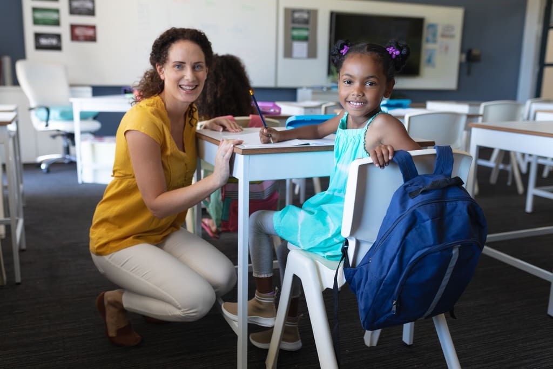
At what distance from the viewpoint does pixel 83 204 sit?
12.1 ft

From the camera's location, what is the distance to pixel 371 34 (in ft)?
21.6

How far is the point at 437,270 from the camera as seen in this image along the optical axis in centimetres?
108

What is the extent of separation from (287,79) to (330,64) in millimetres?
608

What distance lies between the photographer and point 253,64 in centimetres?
607

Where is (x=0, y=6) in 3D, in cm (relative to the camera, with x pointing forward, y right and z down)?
(519, -289, -186)

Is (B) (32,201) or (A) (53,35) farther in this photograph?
(A) (53,35)

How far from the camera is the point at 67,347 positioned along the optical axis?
5.57 feet

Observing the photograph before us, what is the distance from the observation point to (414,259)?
1.05 meters

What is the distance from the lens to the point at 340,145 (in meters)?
1.38

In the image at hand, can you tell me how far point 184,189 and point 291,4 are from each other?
16.8ft

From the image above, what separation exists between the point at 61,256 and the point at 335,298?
6.15 ft

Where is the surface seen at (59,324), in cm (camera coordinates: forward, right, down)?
(186, -81, 52)

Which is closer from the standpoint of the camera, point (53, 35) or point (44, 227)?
point (44, 227)

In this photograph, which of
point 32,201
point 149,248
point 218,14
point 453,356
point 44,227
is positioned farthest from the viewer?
point 218,14

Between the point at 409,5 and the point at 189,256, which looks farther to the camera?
the point at 409,5

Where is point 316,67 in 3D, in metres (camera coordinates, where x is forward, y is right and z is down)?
(6.39, 0.52, -1.51)

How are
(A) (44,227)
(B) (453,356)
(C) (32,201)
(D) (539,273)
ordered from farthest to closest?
(C) (32,201) > (A) (44,227) > (D) (539,273) > (B) (453,356)

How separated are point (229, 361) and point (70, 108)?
395 cm

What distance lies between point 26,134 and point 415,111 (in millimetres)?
3993

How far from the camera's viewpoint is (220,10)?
5805mm

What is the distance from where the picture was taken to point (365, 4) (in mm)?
6438

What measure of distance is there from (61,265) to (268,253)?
1.41 meters
